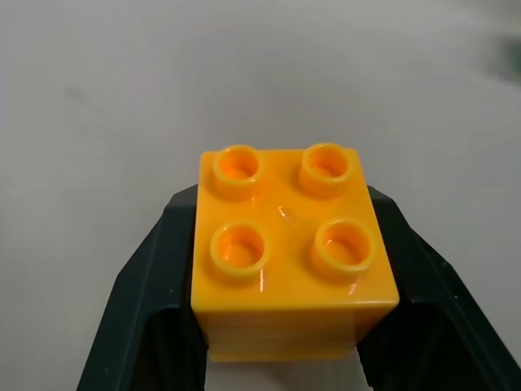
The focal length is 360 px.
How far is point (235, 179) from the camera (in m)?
0.074
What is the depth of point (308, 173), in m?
0.069
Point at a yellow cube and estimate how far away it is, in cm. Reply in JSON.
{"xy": [293, 284], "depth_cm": 6.0}
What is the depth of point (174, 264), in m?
0.063
